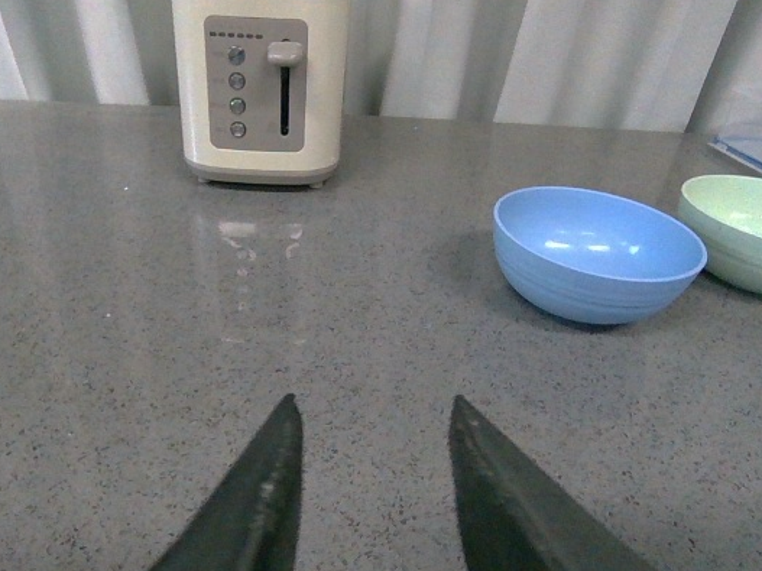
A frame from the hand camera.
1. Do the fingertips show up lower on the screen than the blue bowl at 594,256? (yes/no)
Yes.
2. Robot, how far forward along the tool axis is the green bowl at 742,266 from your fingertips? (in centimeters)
28.4 centimeters.
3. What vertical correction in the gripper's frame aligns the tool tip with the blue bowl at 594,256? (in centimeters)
Down: 12.2 centimeters.
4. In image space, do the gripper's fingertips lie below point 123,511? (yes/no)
No.
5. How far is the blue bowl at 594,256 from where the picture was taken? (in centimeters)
43.1 centimeters.
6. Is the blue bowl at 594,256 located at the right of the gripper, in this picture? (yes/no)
Yes.
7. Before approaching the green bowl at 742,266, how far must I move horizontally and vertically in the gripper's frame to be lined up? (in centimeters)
Right: 29.7 centimeters, down: 11.8 centimeters.
